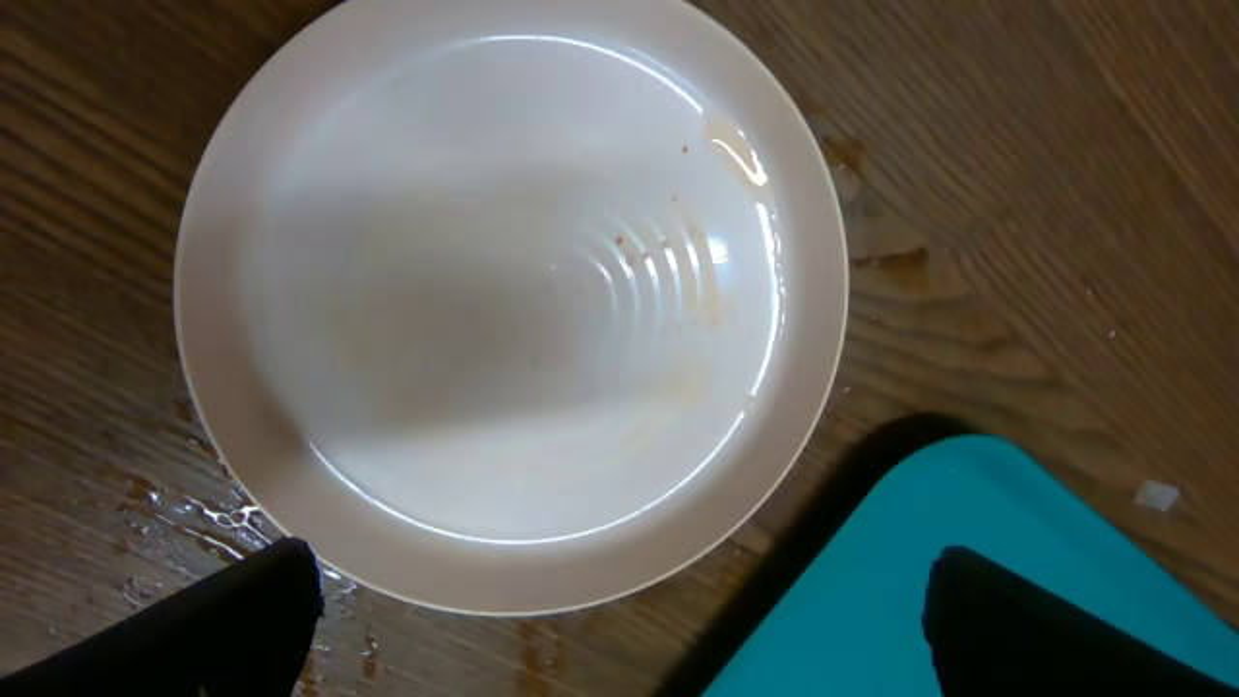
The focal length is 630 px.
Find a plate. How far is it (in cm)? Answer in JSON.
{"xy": [513, 291], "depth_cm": 19.4}
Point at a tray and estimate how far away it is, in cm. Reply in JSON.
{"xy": [910, 533], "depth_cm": 26.5}
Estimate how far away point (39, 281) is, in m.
0.169
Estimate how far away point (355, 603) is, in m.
0.216
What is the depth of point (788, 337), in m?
0.209
